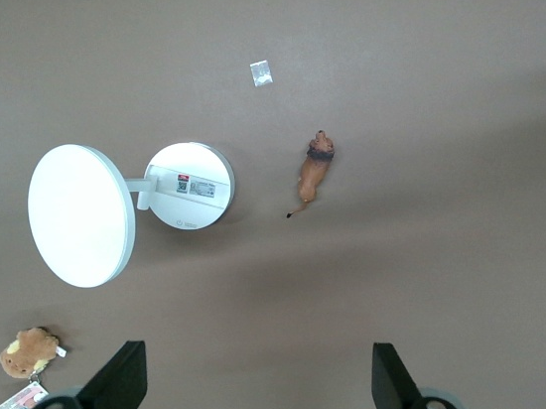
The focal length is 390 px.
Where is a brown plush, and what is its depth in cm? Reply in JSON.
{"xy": [31, 351], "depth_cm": 55.9}
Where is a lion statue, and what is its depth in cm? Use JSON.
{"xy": [315, 170], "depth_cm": 49.1}
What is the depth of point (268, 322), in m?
0.58
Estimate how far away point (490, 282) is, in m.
0.56
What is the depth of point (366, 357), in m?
0.59
